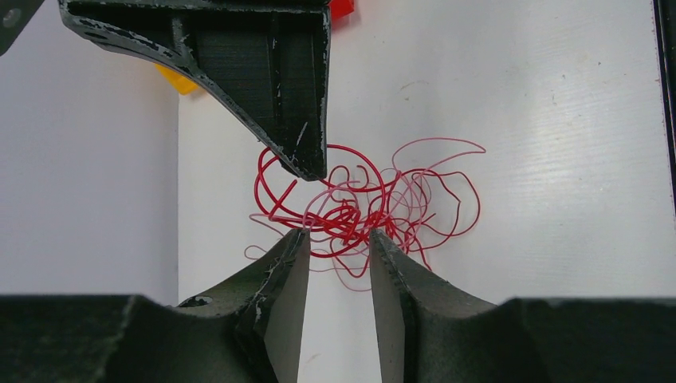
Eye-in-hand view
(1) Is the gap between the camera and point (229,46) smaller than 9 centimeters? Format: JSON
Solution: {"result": false}
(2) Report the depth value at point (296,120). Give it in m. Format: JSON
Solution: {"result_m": 0.169}
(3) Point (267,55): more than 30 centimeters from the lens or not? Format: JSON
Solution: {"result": false}
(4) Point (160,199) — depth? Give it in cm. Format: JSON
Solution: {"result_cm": 65.0}
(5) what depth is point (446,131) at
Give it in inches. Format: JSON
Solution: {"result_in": 15.5}
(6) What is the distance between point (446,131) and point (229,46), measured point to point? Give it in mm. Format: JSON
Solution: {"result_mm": 296}
